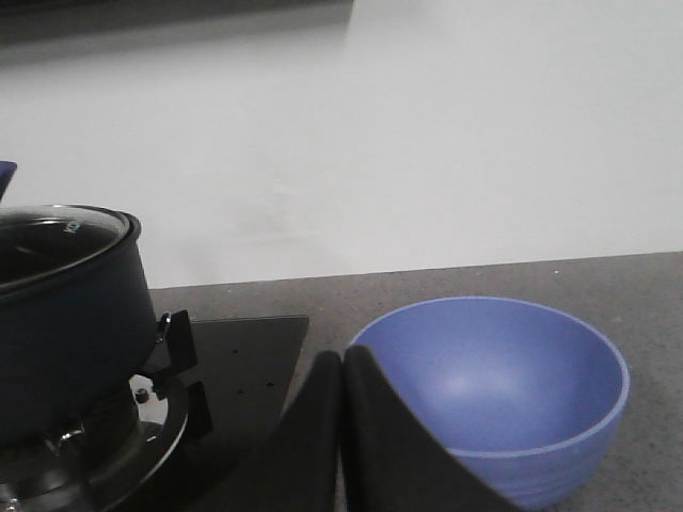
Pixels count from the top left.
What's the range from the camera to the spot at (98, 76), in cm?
54.9 cm
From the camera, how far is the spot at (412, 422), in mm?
82 mm
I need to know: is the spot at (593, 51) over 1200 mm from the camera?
no
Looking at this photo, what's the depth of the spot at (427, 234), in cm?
58.9 cm
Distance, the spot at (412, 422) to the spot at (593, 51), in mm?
536 mm
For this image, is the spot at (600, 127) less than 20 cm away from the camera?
no
